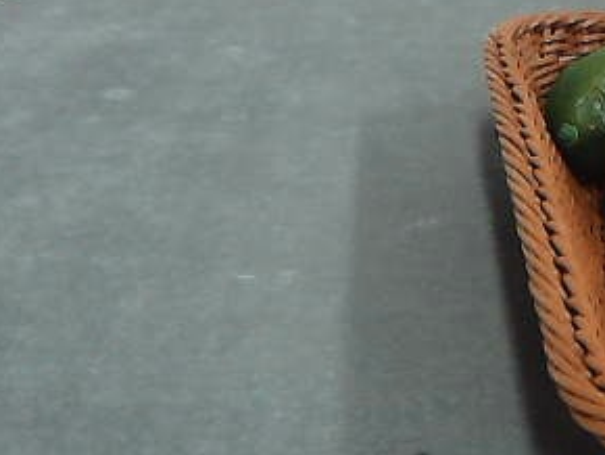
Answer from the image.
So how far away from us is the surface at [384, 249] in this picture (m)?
0.387 m
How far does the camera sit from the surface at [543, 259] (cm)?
26.7 cm
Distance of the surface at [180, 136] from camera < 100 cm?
yes
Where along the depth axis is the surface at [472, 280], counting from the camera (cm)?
36.3 cm
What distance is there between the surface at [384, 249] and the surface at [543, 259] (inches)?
4.9 in
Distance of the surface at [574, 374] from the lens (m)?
0.220 m
